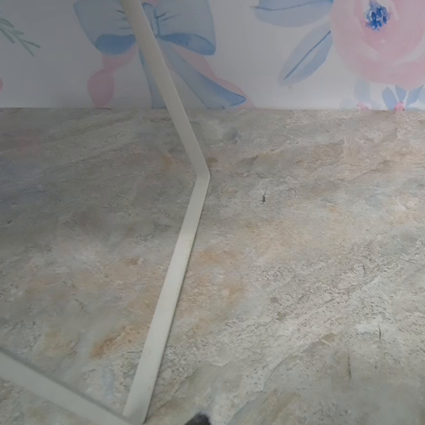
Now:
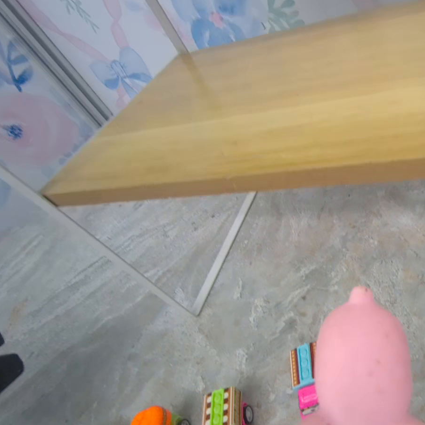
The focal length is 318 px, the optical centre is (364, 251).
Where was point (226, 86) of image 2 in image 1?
out of view
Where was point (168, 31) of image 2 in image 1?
out of view
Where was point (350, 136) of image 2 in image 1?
out of view
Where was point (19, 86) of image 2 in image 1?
out of view
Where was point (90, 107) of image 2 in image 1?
out of view
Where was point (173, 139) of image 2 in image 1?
out of view
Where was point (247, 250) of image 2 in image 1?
out of view
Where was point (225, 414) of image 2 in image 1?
out of view
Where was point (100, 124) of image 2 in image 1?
out of view
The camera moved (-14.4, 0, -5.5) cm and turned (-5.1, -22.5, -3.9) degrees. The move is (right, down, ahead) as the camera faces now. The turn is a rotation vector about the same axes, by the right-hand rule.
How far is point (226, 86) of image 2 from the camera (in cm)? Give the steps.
Same point in image 1: out of view, so can't triangulate
Depth by eye ≈ 24.6 cm
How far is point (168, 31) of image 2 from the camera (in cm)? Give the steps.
Same point in image 1: out of view, so can't triangulate
Depth by eye ≈ 31.7 cm
